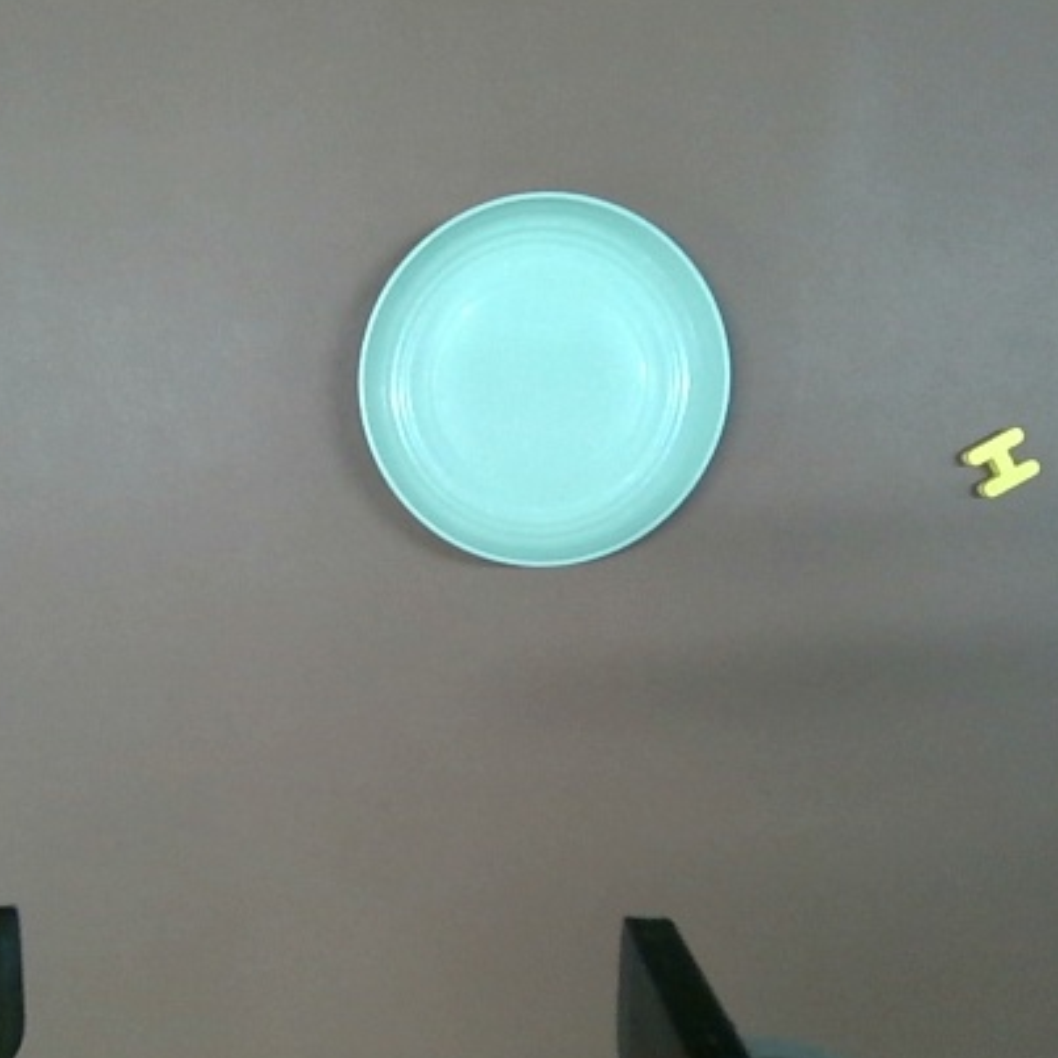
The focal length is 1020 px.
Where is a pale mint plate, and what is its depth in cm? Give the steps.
Position in the image: (544, 355)
Edge pixels: (544, 192), (544, 565)
Size in pixels = 565 - 192 = 373 px
Physical size: about 20.1 cm
Depth = focal length * physical size / size in pixels = 1020 * 20.1 / 373 = 55.0 cm
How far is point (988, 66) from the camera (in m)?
0.545
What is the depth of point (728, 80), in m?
0.551
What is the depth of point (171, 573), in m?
0.600
